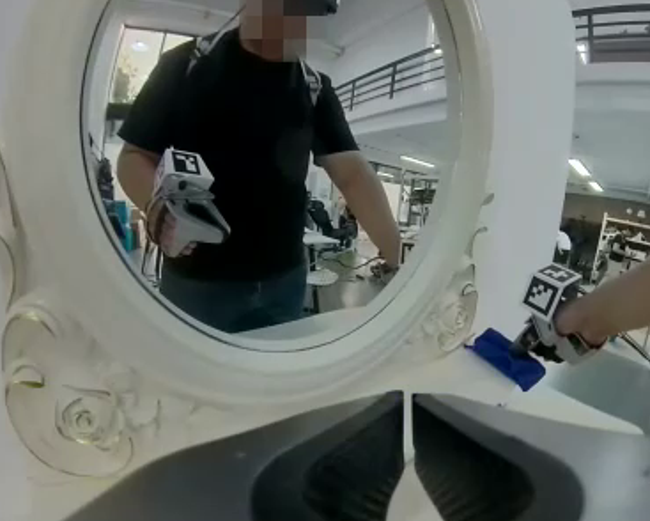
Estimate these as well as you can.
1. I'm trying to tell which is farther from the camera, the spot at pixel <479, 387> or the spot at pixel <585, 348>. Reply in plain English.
The spot at pixel <479, 387> is further.
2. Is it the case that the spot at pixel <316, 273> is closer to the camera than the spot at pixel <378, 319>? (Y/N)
N
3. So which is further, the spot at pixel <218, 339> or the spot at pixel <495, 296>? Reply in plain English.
The spot at pixel <495, 296>, I'd say.
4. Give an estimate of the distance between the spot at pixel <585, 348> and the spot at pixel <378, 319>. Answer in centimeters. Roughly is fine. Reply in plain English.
Looks like 34 cm.
